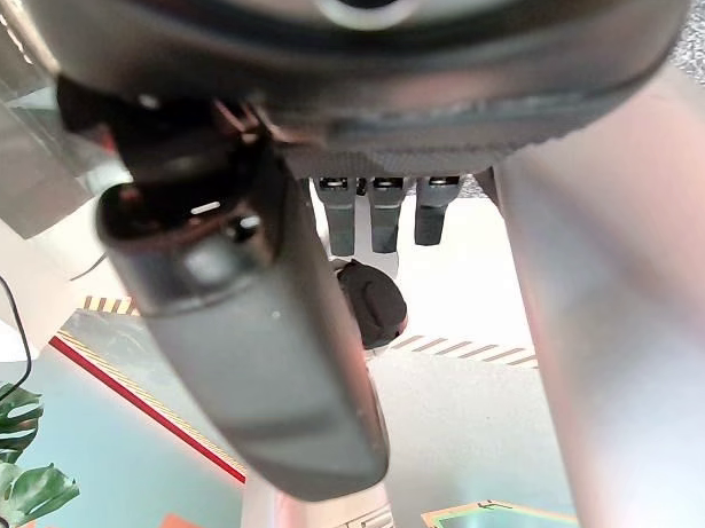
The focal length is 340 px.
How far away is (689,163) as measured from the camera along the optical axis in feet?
0.427

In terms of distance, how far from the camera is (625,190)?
13.1 cm

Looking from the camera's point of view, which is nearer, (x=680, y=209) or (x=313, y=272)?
(x=313, y=272)

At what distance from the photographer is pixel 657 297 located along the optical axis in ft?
0.357

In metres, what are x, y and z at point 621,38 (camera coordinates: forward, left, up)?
(0.045, -0.035, 0.029)

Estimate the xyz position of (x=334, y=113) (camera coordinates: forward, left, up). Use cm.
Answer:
(5.0, 0.3, 2.1)

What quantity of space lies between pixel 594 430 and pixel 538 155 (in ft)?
0.364

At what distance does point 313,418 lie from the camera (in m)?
0.070

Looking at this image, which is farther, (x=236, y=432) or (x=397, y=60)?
(x=236, y=432)

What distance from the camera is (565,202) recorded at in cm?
13.9

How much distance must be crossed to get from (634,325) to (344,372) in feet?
0.319

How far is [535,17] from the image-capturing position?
43 mm

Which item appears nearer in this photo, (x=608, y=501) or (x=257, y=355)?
(x=257, y=355)

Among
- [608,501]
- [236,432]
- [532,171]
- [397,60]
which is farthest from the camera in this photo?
[532,171]

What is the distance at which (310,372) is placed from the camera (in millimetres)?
64

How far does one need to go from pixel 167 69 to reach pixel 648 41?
64mm

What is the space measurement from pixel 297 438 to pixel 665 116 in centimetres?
18.9

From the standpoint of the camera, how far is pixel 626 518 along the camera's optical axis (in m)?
0.093

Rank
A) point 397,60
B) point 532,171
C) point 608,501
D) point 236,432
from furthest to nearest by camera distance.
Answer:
1. point 532,171
2. point 608,501
3. point 236,432
4. point 397,60

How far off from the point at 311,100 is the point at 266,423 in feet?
0.192

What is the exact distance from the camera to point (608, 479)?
9.9 cm

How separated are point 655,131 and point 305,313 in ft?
0.548

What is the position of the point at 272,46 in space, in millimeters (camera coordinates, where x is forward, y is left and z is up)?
(45, 10, 28)
